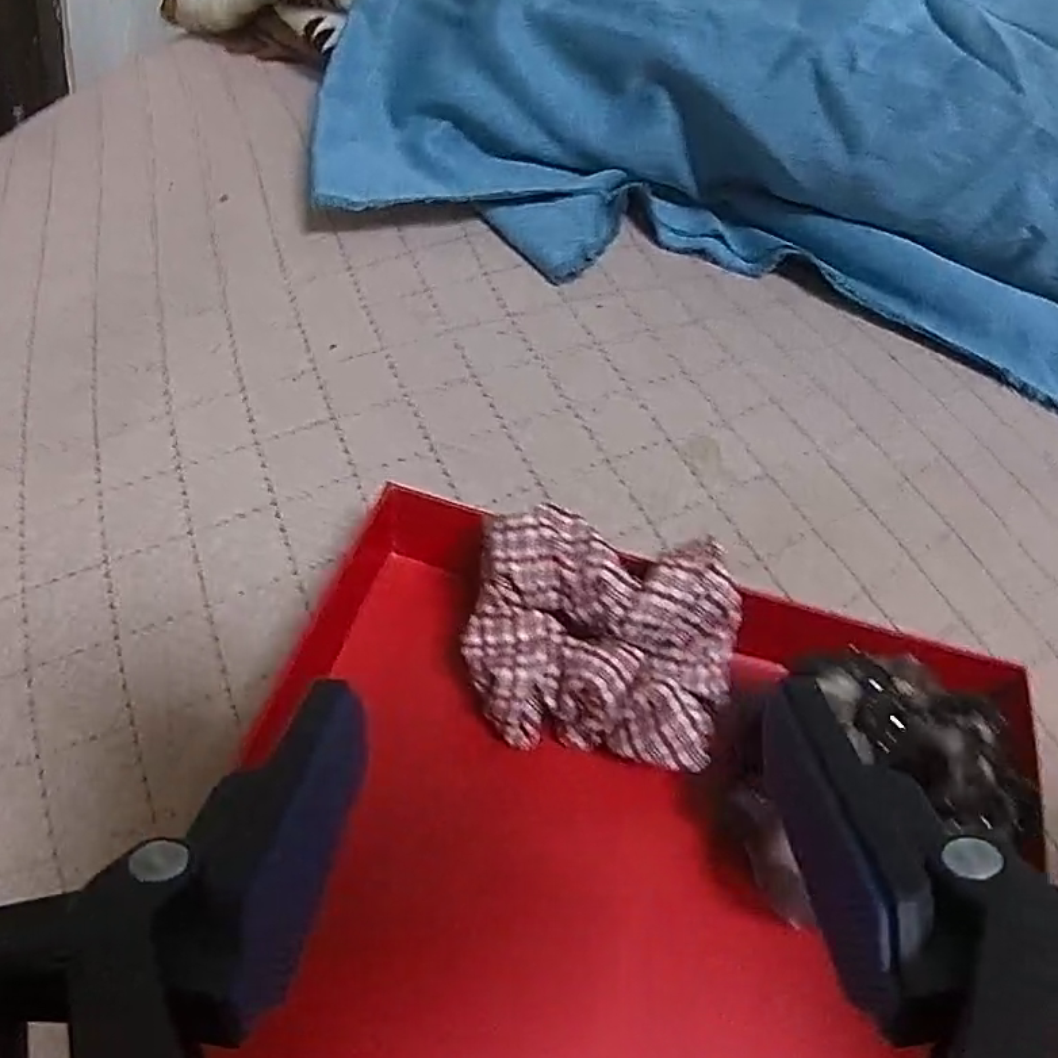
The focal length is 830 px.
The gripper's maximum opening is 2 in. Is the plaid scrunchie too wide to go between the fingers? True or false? true
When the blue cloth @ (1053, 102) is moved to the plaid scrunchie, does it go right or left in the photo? left
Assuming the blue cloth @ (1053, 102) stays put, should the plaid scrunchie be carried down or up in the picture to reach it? up
